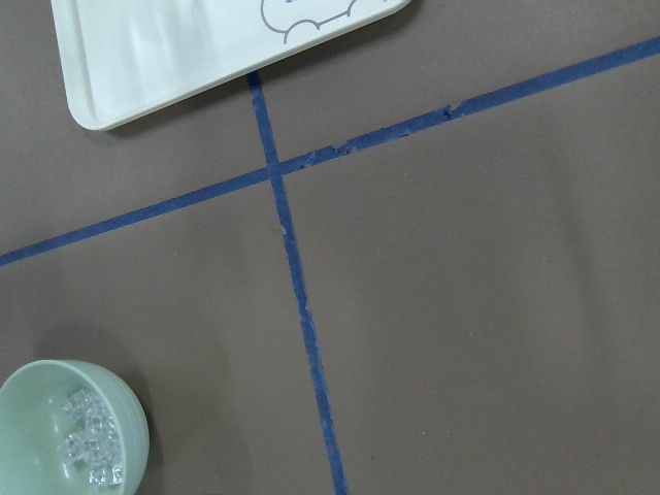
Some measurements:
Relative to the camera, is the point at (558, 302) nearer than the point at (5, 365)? Yes
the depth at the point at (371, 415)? 0.330 m
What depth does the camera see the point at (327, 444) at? 0.340 m
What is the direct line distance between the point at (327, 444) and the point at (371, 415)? 0.041 m
